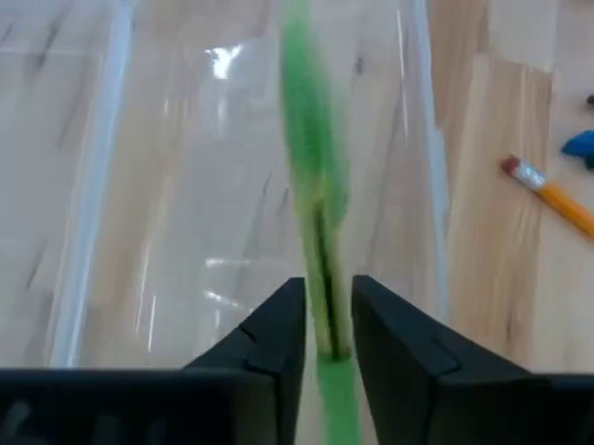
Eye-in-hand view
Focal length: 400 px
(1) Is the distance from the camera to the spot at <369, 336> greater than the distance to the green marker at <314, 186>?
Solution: No.
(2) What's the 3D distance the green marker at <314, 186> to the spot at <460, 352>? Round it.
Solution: Around 13 cm.
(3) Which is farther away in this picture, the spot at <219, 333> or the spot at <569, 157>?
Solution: The spot at <569, 157>.
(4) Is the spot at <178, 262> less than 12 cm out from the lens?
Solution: No.
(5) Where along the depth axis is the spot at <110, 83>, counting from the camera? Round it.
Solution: Around 19 cm.
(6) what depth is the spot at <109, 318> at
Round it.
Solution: Around 16 cm.
